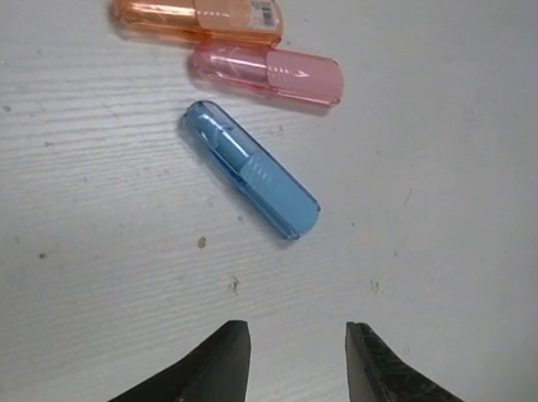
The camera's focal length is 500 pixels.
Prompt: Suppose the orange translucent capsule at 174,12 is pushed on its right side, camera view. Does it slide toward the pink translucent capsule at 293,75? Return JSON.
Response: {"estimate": "no"}

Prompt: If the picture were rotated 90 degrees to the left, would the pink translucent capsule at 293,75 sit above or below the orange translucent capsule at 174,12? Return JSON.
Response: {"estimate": "above"}

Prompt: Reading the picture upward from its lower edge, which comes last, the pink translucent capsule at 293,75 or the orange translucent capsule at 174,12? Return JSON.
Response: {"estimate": "the orange translucent capsule"}

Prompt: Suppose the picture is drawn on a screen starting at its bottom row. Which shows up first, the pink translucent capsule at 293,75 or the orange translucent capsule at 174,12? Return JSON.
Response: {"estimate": "the pink translucent capsule"}

